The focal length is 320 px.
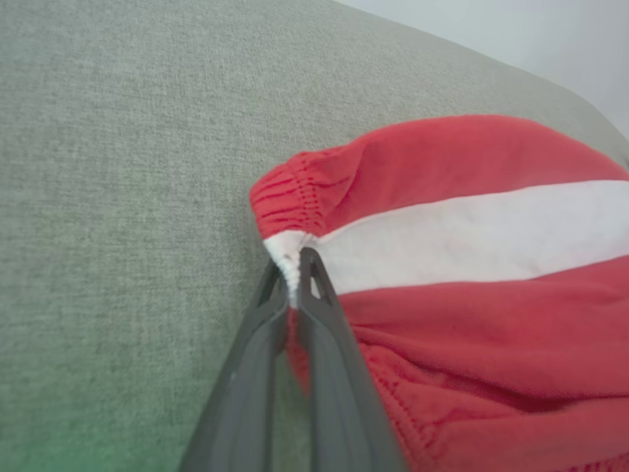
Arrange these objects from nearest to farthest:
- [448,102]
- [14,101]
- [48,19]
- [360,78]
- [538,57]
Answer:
[14,101] → [48,19] → [360,78] → [448,102] → [538,57]

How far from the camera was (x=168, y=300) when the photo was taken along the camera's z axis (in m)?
0.093

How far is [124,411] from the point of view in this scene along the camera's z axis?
76mm

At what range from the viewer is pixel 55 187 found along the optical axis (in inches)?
3.66

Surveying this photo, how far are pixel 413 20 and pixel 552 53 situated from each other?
330mm

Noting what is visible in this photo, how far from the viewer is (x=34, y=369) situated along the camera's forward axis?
2.80 inches

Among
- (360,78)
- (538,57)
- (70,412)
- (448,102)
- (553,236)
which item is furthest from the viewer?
(538,57)

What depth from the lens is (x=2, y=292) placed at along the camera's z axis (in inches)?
2.94

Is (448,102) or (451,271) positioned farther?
(448,102)

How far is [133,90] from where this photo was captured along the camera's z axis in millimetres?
125

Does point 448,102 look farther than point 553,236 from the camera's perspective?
Yes

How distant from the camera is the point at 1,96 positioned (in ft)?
0.327

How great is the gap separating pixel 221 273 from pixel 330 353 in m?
0.052

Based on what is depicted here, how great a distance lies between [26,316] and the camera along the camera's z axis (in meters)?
0.075

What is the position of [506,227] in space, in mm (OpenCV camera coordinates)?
(102, -4, 174)

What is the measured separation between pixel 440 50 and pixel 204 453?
392mm

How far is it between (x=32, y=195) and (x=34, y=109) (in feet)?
0.122

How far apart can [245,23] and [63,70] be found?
11.5 cm

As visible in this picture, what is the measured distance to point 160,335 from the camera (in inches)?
3.45

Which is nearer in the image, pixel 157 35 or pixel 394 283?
pixel 394 283

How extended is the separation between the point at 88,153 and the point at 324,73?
144 mm

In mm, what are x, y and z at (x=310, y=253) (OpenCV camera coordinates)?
(-1, 5, 99)

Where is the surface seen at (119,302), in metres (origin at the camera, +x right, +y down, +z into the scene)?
(-0.057, 0.019, 0.087)
